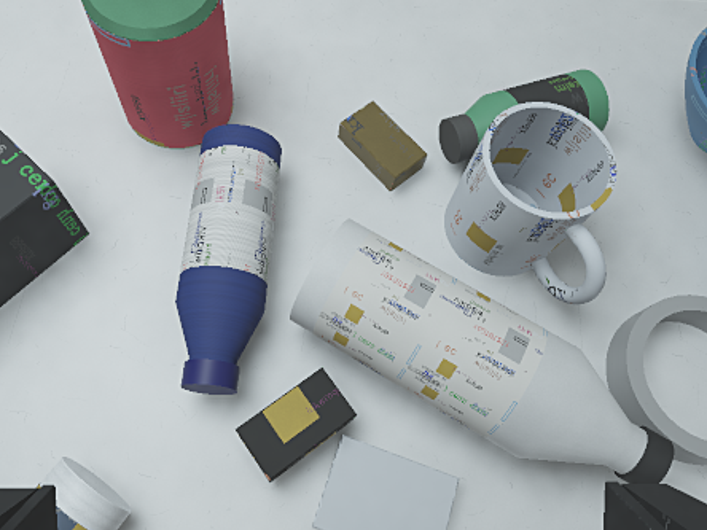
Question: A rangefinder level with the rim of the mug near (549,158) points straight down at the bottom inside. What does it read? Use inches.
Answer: 3.2

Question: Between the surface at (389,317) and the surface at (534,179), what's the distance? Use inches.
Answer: 6.2

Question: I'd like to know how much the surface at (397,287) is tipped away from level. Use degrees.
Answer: 1

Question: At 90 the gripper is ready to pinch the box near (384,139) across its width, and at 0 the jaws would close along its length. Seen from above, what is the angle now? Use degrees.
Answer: 50

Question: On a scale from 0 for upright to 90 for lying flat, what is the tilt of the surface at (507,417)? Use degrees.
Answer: 39

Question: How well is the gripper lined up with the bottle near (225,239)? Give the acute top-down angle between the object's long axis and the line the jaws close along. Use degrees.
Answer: 86

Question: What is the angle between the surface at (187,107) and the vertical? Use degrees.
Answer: 0

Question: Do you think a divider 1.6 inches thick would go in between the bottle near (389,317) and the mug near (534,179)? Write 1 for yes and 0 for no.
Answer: 0

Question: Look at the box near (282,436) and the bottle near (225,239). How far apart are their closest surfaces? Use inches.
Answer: 0.6

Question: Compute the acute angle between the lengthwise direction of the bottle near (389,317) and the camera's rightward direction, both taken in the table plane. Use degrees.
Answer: 30

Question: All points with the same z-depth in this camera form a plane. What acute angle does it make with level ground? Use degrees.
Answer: 23

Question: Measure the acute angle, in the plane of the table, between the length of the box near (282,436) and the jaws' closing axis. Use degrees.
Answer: 36

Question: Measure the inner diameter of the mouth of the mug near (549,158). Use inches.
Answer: 2.5

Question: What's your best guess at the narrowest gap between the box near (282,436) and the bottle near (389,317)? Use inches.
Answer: 0.5

